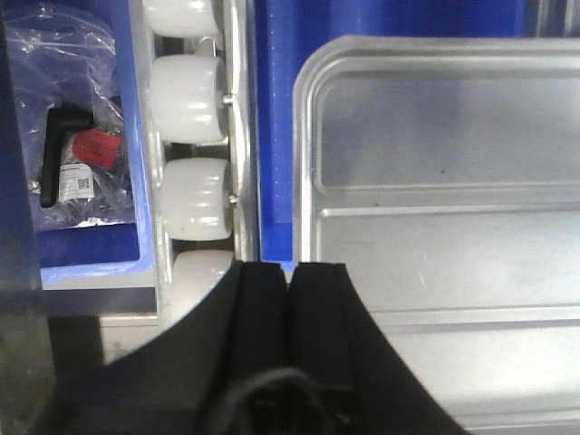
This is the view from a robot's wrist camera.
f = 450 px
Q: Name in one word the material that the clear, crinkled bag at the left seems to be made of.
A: plastic
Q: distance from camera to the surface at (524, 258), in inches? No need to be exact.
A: 7 inches
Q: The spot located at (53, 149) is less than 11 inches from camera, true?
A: no
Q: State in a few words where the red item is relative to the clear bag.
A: inside the clear bag
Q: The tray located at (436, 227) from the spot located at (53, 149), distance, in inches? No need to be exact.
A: 23 inches
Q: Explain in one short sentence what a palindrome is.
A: A palindrome is a word or phrase that reads the same backwards as forwards.
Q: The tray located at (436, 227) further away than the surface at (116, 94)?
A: no
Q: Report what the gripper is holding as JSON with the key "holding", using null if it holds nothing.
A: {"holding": null}
